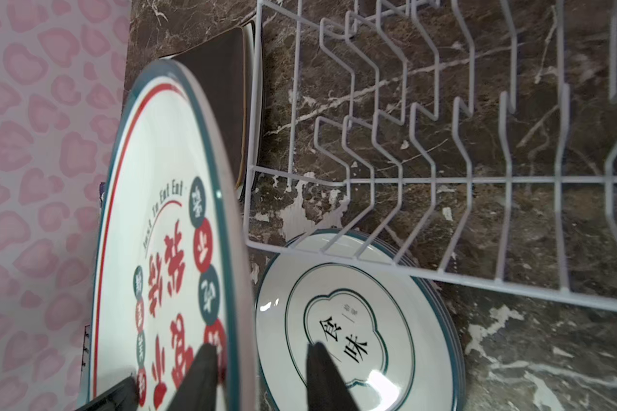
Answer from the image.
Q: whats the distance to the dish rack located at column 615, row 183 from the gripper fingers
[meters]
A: 0.270 meters away.
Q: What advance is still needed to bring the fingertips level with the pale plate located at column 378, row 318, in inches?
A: That'd be 5.8 inches.
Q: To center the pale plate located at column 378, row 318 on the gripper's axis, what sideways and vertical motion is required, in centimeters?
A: It's 11.0 centimeters to the right and 15.4 centimeters down in the gripper's frame.
